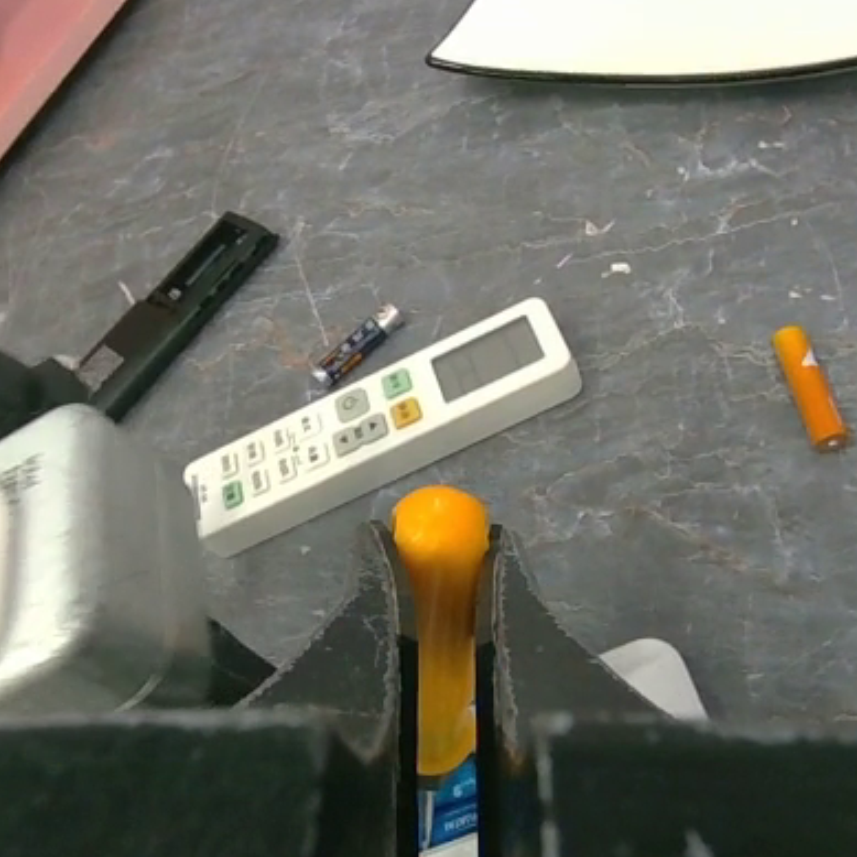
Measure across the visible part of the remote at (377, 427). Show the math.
Real size: about 3.7 cm
Edge pixels: (357, 384), (400, 476)
Size in the image = sqrt((400 - 357)^2 + (476 - 384)^2) = 102 px
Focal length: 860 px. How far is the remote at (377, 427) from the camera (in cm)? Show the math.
Distance from the camera = focal length * real size / size in the image = 860 * 3.7 / 102 = 31.2 cm
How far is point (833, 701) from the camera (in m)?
0.224
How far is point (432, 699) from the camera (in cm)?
15.3
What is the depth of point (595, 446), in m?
0.288
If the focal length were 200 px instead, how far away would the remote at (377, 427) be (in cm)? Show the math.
Distance from the camera = focal length * real size / size in the image = 200 * 3.7 / 102 = 7.3 cm
